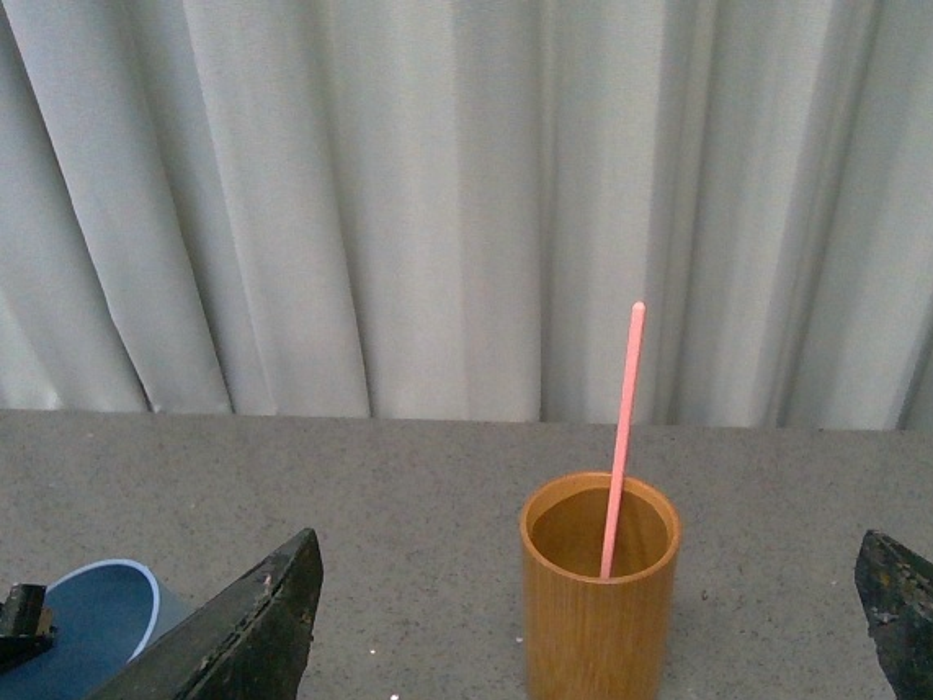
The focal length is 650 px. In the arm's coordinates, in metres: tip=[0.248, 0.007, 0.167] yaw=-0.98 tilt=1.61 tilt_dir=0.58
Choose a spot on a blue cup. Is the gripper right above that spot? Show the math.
Blue cup: at (74, 640)
Spot straight below the gripper: below the picture
Gap right in the picture ≈ -0.245 m
Gap up in the picture ≈ 0.159 m
Picture right, in the arm's axes = (cos(yaw), sin(yaw)) = (cos(-0.98), sin(-0.98)) = (0.557, -0.830)
Picture up, in the arm's axes = (-sin(yaw), cos(yaw)) = (0.830, 0.557)
Move = gap right × picture right + gap up × picture up = -0.245 × (0.557, -0.830) + 0.159 × (0.830, 0.557) = (-0.004, 0.292) m
New position = tip + move = (0.248, 0.007) + (-0.004, 0.292) = (0.244, 0.299) m
Distance to move = √((-0.004)² + 0.292²) = 0.292 m
Lined up (within 0.02 m)? 0.292 ≥ 0.02, so no
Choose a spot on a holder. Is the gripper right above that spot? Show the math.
Holder: at (600, 628)
Spot straight below the gripper: below the picture
Gap right in the picture ≈ 0.025 m
Gap up in the picture ≈ 0.147 m
Picture right, in the arm's axes = (cos(yaw), sin(yaw)) = (cos(-0.98), sin(-0.98)) = (0.557, -0.830)
Picture up, in the arm's axes = (-sin(yaw), cos(yaw)) = (0.830, 0.557)
Move = gap right × picture right + gap up × picture up = 0.025 × (0.557, -0.830) + 0.147 × (0.830, 0.557) = (0.136, 0.061) m
New position = tip + move = (0.248, 0.007) + (0.136, 0.061) = (0.384, 0.068) m
Distance to move = √(0.136² + 0.061²) = 0.149 m
Lined up (within 0.02 m)? 0.149 ≥ 0.02, so no
